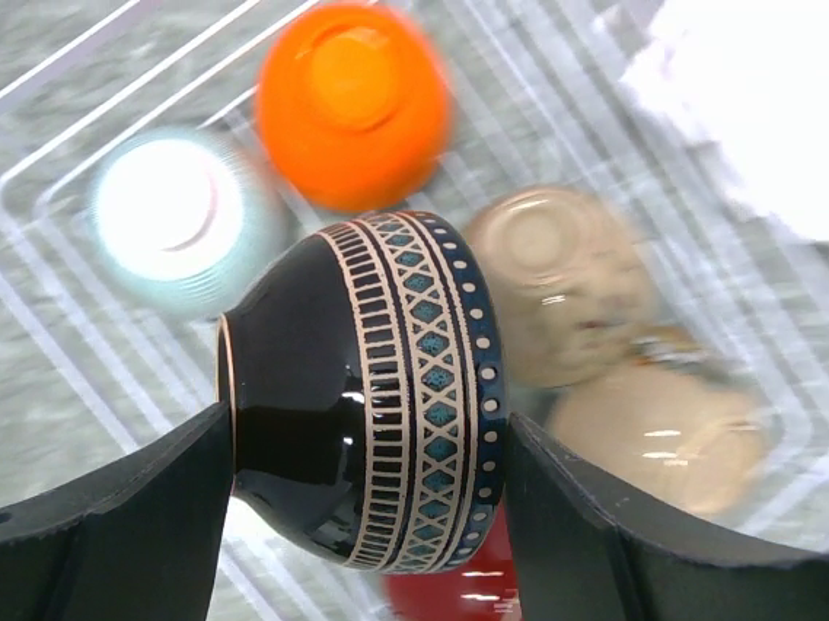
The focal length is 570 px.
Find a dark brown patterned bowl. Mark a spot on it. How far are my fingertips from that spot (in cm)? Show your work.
Where the fingertips would meet: pixel (371, 421), depth ≈ 14.9 cm
Dark brown patterned bowl: pixel (367, 423), depth ≈ 12.9 cm
Forward = object depth − fingertip depth = 12.9 − 14.9 = -2.0 cm
Right of the fingertips ≈ 0.0 cm
Down from the fingertips ≈ -0.2 cm
Straight-line distance = √(forward² + right² + down²) = √((-2.0)² + 0.0² + (-0.2)²) = 2.0 cm
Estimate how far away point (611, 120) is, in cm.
37.8
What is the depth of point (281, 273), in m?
0.152
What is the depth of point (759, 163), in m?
0.365
